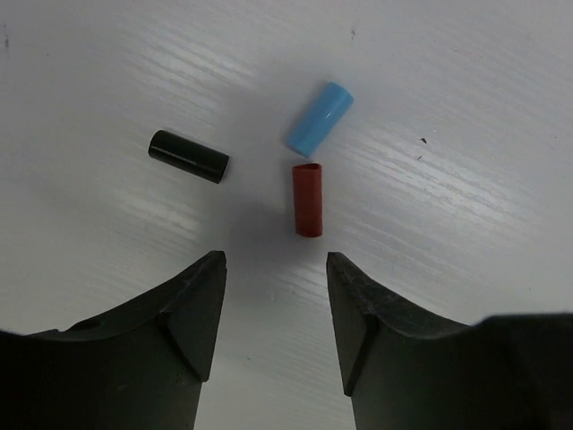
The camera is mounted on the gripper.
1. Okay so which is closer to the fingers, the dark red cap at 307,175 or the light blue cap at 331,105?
the dark red cap
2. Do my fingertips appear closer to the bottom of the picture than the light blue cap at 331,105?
yes
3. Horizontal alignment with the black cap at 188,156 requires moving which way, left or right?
left
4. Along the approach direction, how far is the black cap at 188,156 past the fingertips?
1.1 inches
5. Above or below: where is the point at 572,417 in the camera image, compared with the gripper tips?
below
